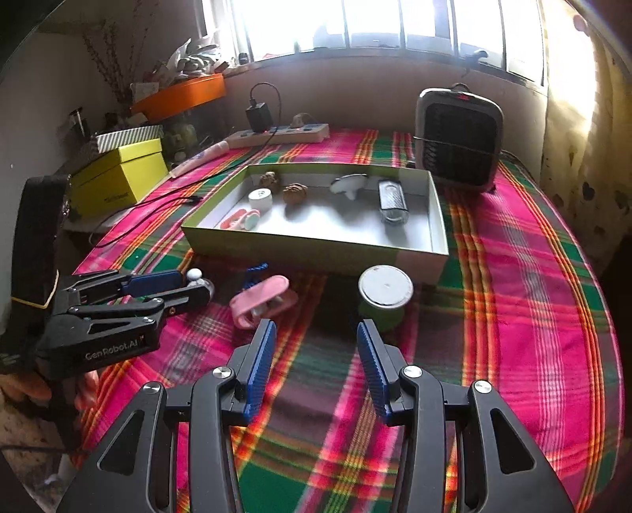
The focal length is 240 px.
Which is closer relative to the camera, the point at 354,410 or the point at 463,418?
the point at 463,418

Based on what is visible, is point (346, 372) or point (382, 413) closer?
point (382, 413)

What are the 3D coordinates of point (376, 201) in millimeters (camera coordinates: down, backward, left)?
(-73, -266, -72)

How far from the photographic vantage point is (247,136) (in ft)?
1.629

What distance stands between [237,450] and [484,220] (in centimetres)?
31.3

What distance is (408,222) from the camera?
0.234 meters

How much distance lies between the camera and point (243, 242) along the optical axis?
20.2 centimetres

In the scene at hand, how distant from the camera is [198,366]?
0.151 metres

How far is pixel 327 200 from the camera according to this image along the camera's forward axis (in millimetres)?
278

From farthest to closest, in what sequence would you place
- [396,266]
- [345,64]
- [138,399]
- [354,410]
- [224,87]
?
[224,87] > [345,64] > [396,266] > [354,410] > [138,399]

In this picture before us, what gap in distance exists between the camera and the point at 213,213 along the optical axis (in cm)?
26.1

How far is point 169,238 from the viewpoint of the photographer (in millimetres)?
274

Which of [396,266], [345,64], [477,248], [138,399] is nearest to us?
[138,399]

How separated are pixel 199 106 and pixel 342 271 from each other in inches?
24.19

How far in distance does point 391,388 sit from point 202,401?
0.203 ft

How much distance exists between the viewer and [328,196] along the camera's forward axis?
284 millimetres

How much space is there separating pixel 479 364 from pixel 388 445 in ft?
0.263

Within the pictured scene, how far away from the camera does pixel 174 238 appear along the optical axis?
271 millimetres

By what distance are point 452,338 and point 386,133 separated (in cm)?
49.8

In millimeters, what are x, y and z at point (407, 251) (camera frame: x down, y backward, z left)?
(-9, -159, -64)

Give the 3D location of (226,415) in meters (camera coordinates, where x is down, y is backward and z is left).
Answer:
(0.049, -0.064, 0.028)

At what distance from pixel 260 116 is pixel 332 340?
1.661 feet
